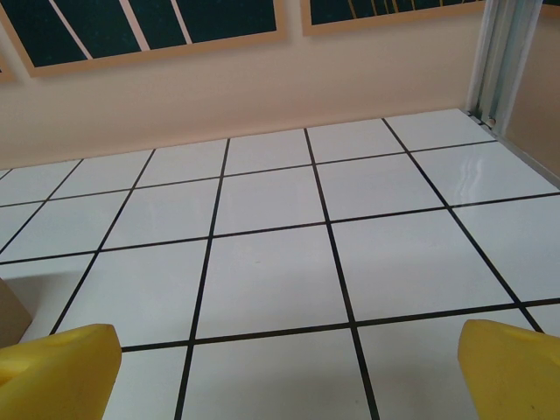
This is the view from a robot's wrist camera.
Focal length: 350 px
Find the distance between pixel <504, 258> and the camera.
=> about 9.2 in
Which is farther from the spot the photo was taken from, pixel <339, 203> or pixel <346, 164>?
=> pixel <346, 164>
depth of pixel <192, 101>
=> about 18.1 in
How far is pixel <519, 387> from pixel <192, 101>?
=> about 18.2 in
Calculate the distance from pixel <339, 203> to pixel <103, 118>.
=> about 14.0 in
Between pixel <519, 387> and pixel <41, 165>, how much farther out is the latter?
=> about 15.3 in
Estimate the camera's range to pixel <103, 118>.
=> about 18.5 in
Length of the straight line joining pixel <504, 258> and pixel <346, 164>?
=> about 6.9 in
